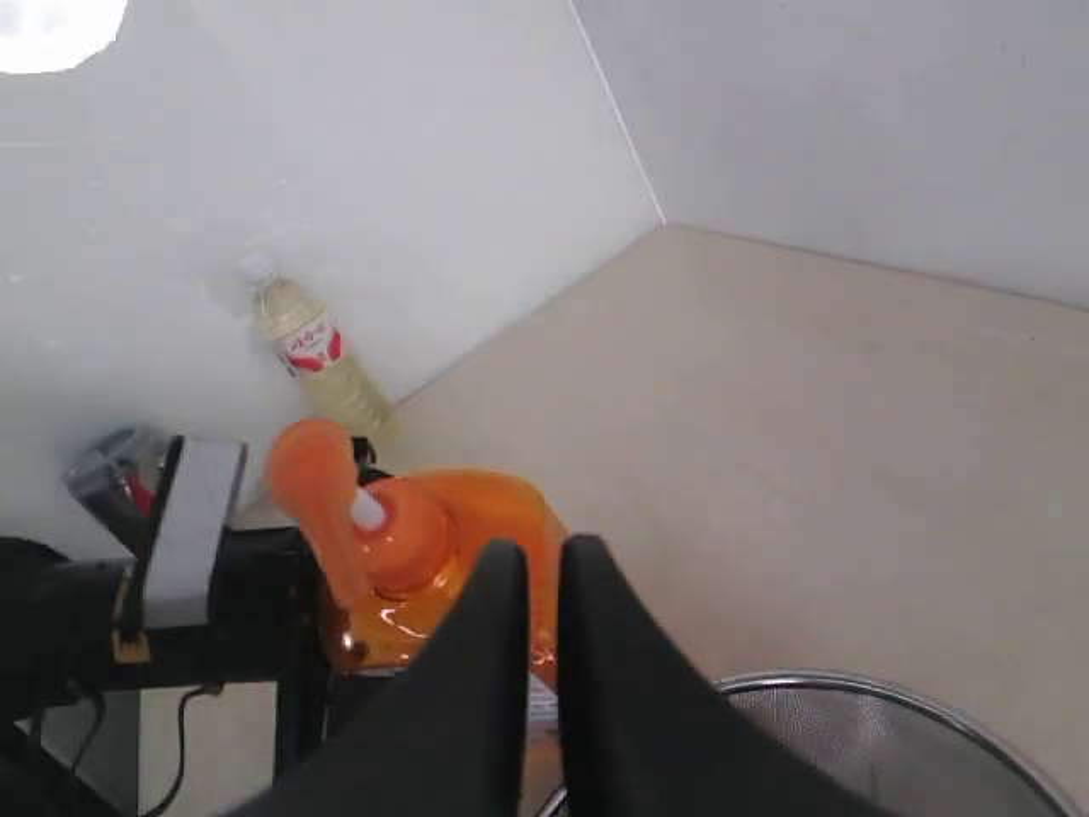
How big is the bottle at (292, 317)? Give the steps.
Actual size ≈ 21.3 cm
Edge pixels: (245, 254), (377, 432)
Size in pixels = √((377 − 245)² + (432 − 254)²) = 222 px
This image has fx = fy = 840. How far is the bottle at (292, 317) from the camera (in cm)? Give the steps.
Depth = focal length × actual size / size in pixels = 840 × 21.3 / 222 = 80.6 cm
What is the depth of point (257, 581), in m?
0.332
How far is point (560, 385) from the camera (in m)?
0.798
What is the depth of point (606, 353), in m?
0.811
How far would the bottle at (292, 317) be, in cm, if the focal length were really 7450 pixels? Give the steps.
Depth = focal length × actual size / size in pixels = 7450 × 21.3 / 222 = 714.8 cm
